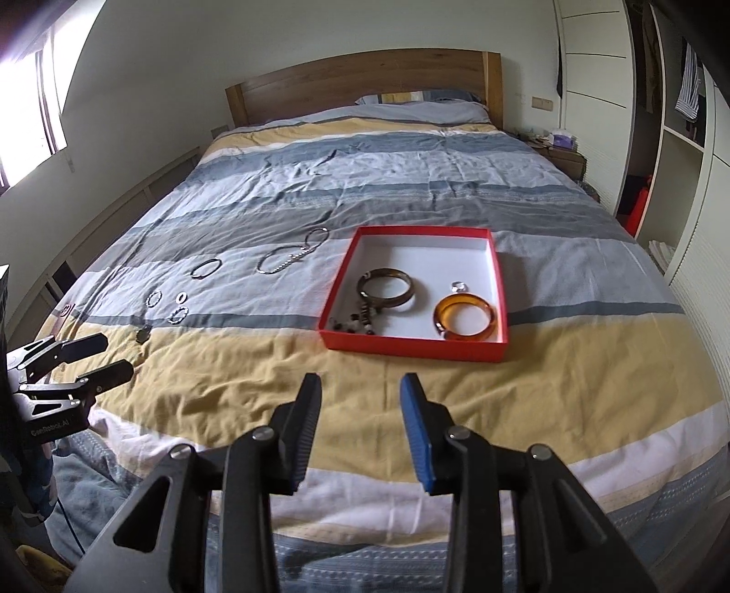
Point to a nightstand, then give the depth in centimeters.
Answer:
[564, 155], 116.3 centimeters

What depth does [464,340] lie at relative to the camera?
29.4cm

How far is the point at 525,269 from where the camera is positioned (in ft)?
1.193

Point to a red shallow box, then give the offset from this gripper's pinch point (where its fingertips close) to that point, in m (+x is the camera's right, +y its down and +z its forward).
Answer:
(411, 348), offset (0.051, 0.006, 0.158)

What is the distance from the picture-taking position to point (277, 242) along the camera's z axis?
0.512 m

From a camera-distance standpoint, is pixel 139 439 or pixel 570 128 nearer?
pixel 139 439

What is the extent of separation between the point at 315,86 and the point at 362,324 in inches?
71.64

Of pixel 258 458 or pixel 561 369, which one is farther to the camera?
pixel 561 369

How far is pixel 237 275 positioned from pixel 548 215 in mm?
626

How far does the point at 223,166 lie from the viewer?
113.9 centimetres

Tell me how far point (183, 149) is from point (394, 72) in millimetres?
1658

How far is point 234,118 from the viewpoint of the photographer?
1.560m

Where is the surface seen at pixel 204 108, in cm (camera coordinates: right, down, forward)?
(-121.8, -154.1, 150.8)

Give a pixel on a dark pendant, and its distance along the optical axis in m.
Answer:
(143, 335), 0.384 m

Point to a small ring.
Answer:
(459, 286)

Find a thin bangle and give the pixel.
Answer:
(205,268)

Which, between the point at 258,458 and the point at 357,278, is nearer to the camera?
the point at 258,458

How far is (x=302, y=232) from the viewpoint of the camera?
0.525 m

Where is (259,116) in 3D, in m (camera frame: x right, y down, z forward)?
(-0.718, -1.355, 1.553)

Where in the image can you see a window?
(32,91)

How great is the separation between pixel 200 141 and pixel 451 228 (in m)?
2.345

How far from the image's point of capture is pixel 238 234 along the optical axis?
1.854ft

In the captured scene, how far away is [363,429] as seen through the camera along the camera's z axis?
0.808 ft
